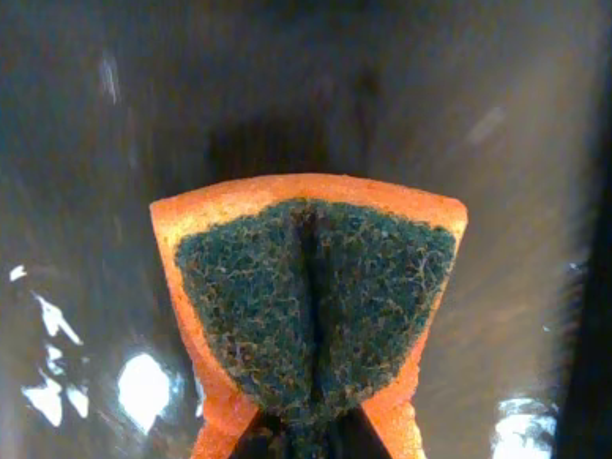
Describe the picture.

An orange sponge with a dark green scouring side is pinched at the bottom of the view, in front of a dark, glossy surface with bright reflections.

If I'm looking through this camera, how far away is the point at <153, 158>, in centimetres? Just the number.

14.0

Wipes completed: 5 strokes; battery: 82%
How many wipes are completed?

5 strokes

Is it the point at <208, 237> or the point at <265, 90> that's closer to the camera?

point at <208, 237>

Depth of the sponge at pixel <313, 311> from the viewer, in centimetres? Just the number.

8.9

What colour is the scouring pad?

Dark green

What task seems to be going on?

A gripper is holding a sponge over a dark, shiny surface, perhaps to wipe it.

